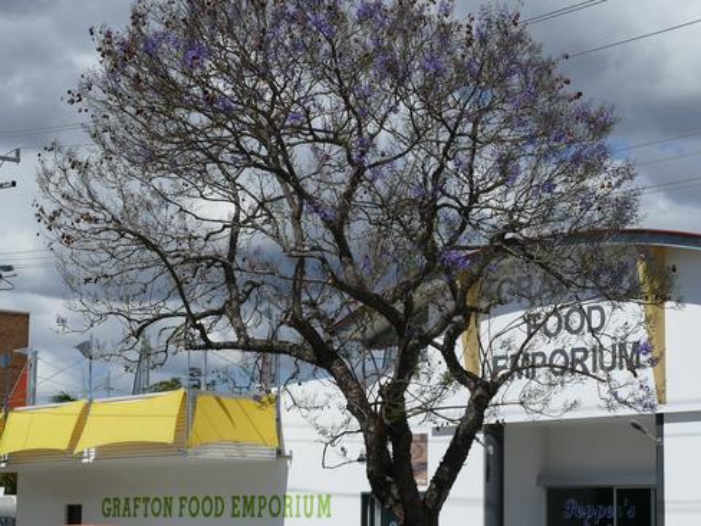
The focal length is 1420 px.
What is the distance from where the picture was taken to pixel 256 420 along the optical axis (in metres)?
31.1

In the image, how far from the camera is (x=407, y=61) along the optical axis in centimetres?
1793

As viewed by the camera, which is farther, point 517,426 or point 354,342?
point 517,426

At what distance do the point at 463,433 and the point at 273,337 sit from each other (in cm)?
294

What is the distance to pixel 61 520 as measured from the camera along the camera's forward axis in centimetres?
3828

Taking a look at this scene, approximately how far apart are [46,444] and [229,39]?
58.7 feet

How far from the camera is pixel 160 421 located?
2989 centimetres

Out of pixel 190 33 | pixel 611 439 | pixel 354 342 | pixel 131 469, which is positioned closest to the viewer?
pixel 190 33

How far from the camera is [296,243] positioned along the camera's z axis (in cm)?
1851

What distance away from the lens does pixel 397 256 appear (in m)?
20.0

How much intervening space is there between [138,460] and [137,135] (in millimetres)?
15341

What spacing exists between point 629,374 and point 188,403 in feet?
33.7

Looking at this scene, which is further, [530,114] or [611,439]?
[611,439]

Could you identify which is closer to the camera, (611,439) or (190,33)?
(190,33)

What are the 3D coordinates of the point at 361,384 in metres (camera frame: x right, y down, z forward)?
(0.15, 1.67, 19.48)

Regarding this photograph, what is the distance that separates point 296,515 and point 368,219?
43.7ft

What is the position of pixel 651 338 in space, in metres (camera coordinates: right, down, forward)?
(4.91, 1.23, 23.10)

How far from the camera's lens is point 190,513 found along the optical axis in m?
33.4

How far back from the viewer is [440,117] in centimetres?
1788

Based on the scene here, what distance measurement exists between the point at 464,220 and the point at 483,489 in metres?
9.50

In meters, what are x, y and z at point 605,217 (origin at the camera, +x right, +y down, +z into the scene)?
(3.54, -0.63, 19.65)

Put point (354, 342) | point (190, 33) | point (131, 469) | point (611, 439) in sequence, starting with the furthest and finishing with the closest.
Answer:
point (131, 469) > point (611, 439) > point (354, 342) > point (190, 33)

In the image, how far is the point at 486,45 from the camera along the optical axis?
1820 centimetres
